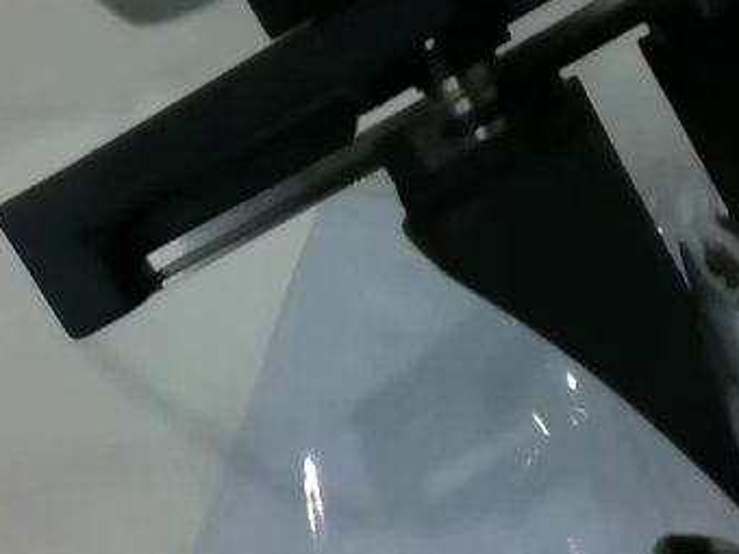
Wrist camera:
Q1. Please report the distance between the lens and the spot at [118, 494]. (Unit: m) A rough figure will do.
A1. roughly 0.27 m

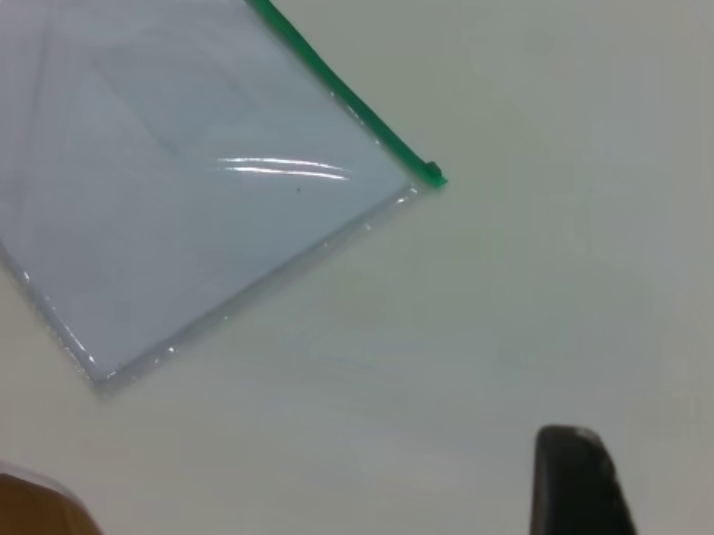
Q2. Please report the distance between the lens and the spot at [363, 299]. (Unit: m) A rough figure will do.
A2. roughly 0.48 m

